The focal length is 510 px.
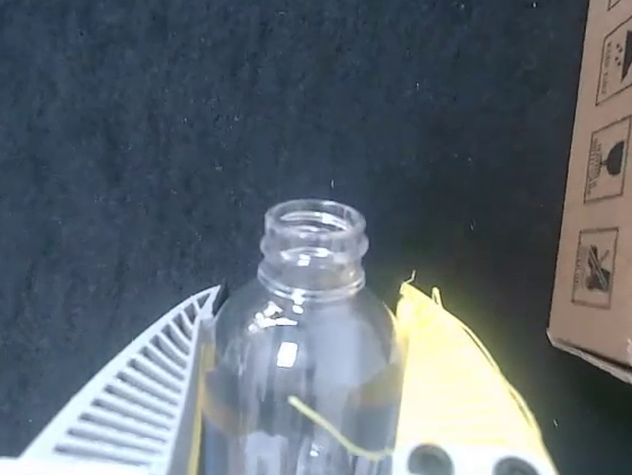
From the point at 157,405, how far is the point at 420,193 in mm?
126

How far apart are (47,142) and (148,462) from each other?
0.151 m

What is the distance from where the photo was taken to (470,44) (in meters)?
0.189

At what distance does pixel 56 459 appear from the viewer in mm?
75

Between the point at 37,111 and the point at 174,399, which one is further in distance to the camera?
the point at 37,111

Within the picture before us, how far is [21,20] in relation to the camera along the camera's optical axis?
19.4 cm

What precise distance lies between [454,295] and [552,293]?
3.4 cm

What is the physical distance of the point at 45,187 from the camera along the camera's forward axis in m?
0.189

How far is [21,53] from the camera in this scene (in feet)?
0.633

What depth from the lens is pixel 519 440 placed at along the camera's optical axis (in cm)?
8.4

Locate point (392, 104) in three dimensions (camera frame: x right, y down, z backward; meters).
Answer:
(0.028, -0.049, -0.188)

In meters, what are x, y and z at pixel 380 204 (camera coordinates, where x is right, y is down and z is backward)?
(0.023, -0.012, -0.187)

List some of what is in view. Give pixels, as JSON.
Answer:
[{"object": "clear open-necked bottle", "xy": [305, 352]}]

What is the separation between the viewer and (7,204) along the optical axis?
18.9 centimetres

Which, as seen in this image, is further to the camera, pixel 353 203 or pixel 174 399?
pixel 353 203

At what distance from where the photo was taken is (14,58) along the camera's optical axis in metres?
0.193

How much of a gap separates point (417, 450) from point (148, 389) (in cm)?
4.8
